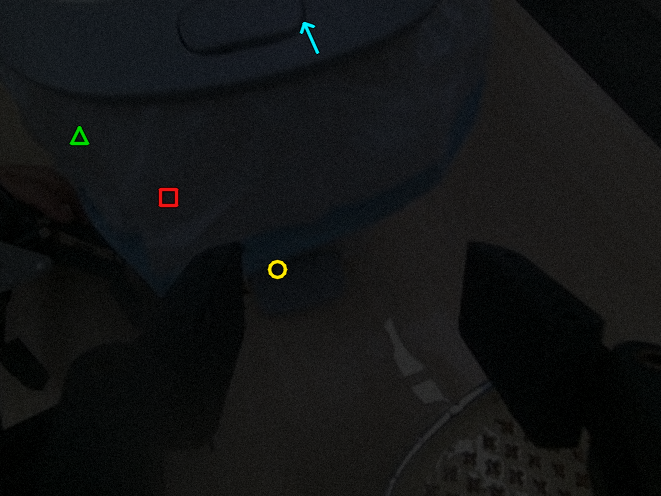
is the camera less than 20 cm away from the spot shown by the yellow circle Nope
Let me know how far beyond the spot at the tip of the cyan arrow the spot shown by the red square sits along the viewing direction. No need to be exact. Roughly 3 cm
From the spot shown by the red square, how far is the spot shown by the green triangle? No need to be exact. Roughly 4 cm
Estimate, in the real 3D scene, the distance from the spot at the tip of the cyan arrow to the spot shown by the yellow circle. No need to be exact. Roughly 22 cm
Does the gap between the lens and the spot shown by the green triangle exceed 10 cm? Yep
